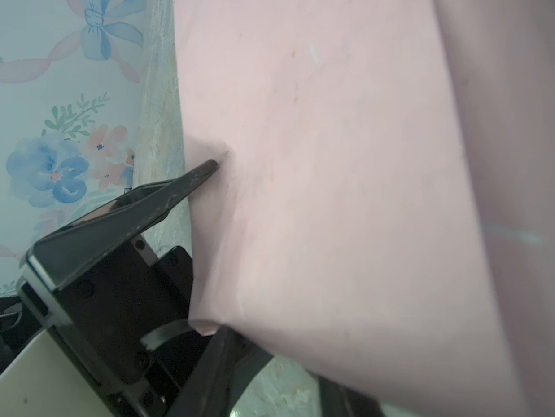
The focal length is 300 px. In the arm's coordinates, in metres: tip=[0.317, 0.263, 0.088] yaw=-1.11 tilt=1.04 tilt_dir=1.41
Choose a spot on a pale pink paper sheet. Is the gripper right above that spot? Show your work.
Pale pink paper sheet: at (431, 39)
Spot straight below the gripper: (272, 342)
Error right in the image ~ 0.057 m
Error up in the image ~ 0.067 m
Image right, in the arm's axes = (cos(yaw), sin(yaw)) = (cos(-1.11), sin(-1.11)) = (0.445, -0.896)
Image up, in the arm's axes = (-sin(yaw), cos(yaw)) = (0.896, 0.445)
Move = error right * image right + error up * image up = 0.057 * (0.445, -0.896) + 0.067 * (0.896, 0.445) = (0.085, -0.021) m
Goal = tip + move = (0.317, 0.263) + (0.085, -0.021) = (0.402, 0.242) m
Distance to move = sqrt(0.085**2 + (-0.021)**2) = 0.088 m
Lined up (within 0.02 m)? 0.088 >= 0.02, so no
